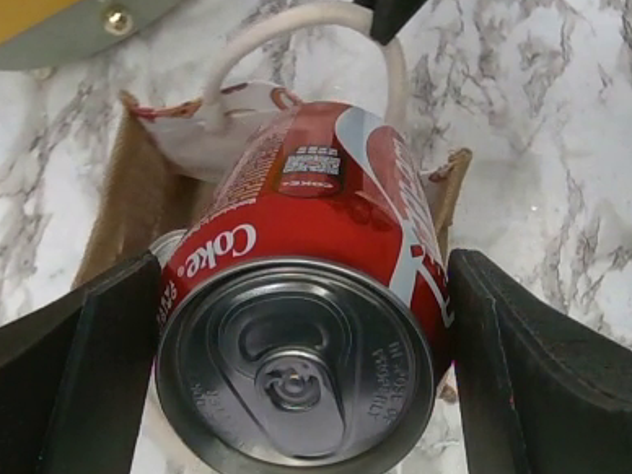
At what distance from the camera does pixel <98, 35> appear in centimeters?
Roughly 48.2 centimeters.
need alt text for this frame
A gripper holds a soda can above an open cardboard container on a marble-patterned surface.
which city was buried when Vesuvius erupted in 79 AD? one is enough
Herculaneum was buried in that eruption, as was Pompeii.
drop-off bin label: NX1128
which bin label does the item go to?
NX1128
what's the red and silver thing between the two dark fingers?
It's a Coke can.
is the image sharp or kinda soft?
a bit soft, but readable
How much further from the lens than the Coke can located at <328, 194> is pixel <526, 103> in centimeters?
Roughly 37.2 centimeters.
